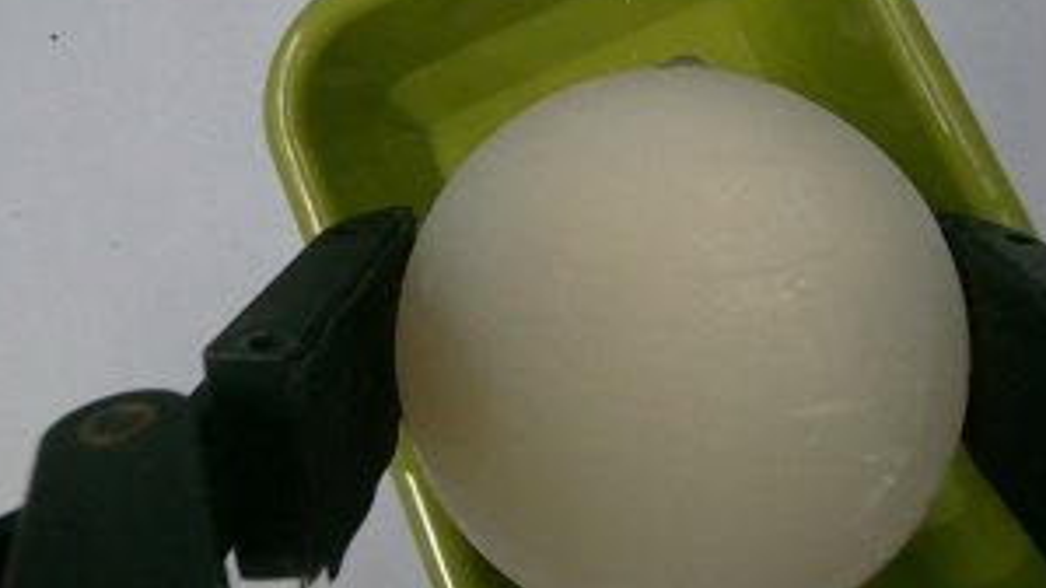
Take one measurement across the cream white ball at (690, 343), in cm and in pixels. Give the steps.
Physical size: about 5.8 cm
Opposite edges: (400, 343), (967, 343)
Size in the image = 967 - 400 = 567 px
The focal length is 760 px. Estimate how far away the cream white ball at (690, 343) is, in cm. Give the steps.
Distance = focal length * physical size / size in the image = 760 * 5.8 / 567 = 7.8 cm
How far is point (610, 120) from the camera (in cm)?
7.8
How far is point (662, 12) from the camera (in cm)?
13.2
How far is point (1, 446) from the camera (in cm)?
14.5
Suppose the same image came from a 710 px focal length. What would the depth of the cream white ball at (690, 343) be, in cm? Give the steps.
Distance = focal length * physical size / size in the image = 710 * 5.8 / 567 = 7.3 cm
